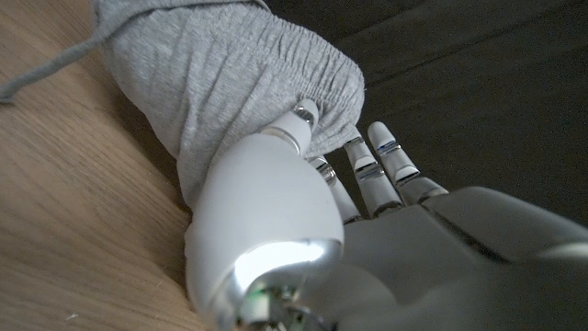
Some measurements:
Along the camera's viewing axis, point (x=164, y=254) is 21.6 cm out.
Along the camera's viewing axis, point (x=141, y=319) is 18.9 cm out.
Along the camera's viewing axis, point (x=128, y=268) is 18.4 cm out.
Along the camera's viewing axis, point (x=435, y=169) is 59.3 cm out.
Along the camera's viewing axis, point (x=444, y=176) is 60.6 cm out.
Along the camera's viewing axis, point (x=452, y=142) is 52.8 cm out.
